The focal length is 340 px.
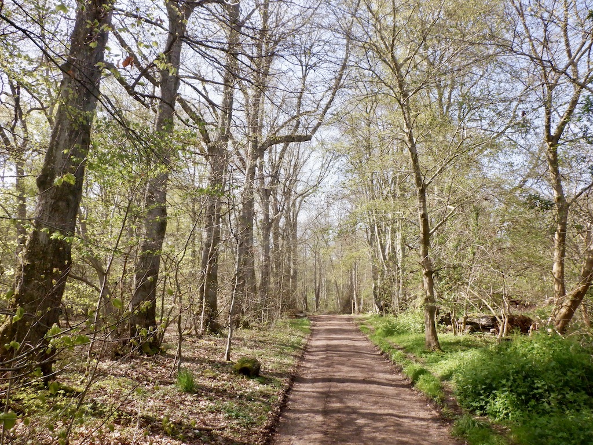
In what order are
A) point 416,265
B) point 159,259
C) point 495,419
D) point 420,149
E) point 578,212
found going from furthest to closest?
point 416,265 → point 420,149 → point 159,259 → point 578,212 → point 495,419

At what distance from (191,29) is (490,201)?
846 centimetres

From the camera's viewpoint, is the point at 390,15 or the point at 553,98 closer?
the point at 553,98

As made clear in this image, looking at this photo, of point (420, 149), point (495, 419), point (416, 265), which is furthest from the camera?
point (416, 265)

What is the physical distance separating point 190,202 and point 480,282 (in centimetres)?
912

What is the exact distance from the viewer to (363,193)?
18.2 metres

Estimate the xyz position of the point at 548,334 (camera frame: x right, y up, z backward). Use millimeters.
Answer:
(5235, -2332, -7043)

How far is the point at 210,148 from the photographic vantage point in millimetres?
10297

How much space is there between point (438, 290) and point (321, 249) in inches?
631

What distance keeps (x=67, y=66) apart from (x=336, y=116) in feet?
26.2

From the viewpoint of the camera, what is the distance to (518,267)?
9.98 metres

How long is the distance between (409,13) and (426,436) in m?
9.94

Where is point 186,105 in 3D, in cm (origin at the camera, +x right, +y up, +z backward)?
(-353, 378, -1090)

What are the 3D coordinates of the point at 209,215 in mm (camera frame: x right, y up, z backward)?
(-2569, 196, -9977)

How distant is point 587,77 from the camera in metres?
6.97

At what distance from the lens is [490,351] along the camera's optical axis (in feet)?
24.0

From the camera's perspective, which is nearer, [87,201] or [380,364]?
[87,201]

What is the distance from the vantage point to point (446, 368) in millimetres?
7430

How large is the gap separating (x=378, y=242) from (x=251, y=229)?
1082cm

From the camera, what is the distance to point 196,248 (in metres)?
12.6

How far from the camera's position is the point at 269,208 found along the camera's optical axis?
19.0 meters

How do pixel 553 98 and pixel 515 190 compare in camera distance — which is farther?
pixel 515 190

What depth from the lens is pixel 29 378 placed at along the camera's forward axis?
457 cm
